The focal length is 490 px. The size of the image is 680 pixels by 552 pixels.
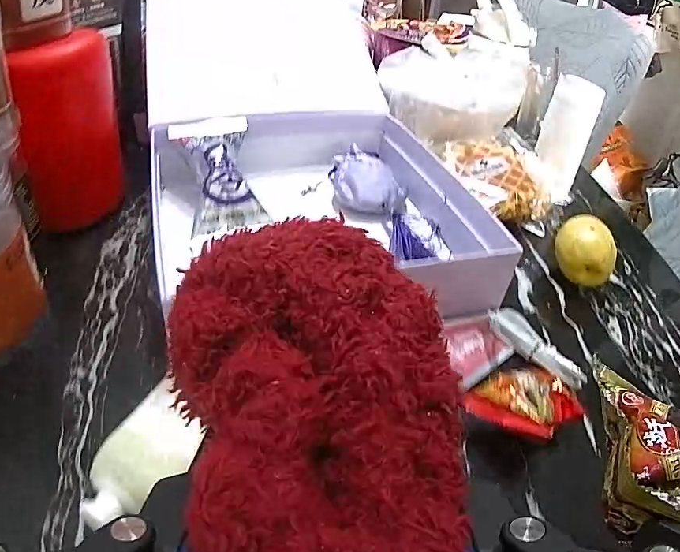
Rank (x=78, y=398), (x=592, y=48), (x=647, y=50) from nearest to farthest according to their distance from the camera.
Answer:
(x=78, y=398), (x=647, y=50), (x=592, y=48)

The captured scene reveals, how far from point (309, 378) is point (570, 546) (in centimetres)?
5.7

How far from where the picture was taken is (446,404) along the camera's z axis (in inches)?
3.42

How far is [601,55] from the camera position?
681 millimetres

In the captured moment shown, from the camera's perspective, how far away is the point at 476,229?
1.126ft

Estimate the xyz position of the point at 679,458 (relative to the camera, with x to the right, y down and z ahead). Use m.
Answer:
(0.106, 0.054, 0.115)

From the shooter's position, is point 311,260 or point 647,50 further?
point 647,50

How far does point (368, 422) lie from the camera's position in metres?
0.079

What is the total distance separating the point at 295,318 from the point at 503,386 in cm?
18.3

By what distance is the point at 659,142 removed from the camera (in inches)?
74.20

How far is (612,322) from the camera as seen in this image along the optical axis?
342mm

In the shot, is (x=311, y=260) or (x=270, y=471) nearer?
(x=270, y=471)

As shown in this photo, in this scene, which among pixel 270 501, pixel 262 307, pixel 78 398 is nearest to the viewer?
pixel 270 501

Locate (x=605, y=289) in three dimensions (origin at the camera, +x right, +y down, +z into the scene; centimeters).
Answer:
(22.9, 0.9, 37.4)

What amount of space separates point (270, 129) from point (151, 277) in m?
0.177

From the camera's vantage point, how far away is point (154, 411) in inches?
9.03

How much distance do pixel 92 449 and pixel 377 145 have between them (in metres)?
0.368

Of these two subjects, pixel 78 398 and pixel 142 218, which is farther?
pixel 142 218

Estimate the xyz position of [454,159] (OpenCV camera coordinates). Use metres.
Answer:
(0.104, -0.106, 0.422)

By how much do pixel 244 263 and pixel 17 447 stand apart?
0.209 meters

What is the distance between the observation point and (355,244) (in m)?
0.108

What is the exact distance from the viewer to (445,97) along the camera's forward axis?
41.8 cm

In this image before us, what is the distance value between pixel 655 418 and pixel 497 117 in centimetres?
36.1
